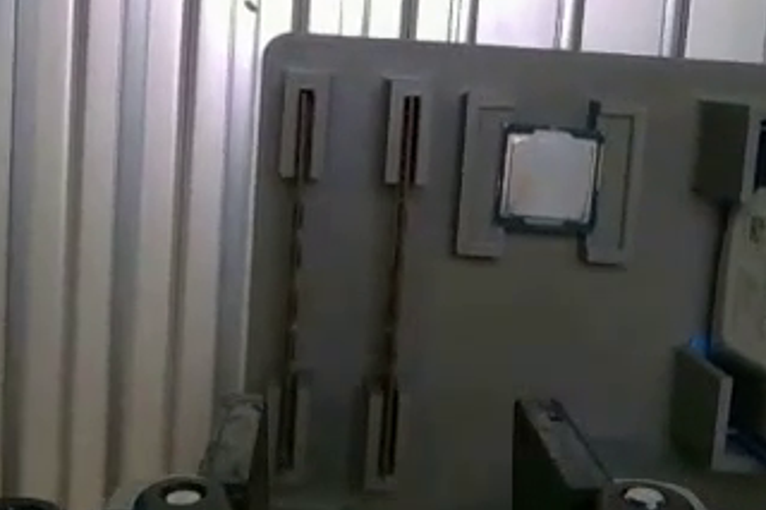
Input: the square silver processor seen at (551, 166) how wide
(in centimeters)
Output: 3.4 cm
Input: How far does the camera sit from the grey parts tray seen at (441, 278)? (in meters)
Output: 0.347 m
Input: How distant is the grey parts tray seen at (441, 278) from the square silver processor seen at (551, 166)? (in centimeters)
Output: 5.7 cm
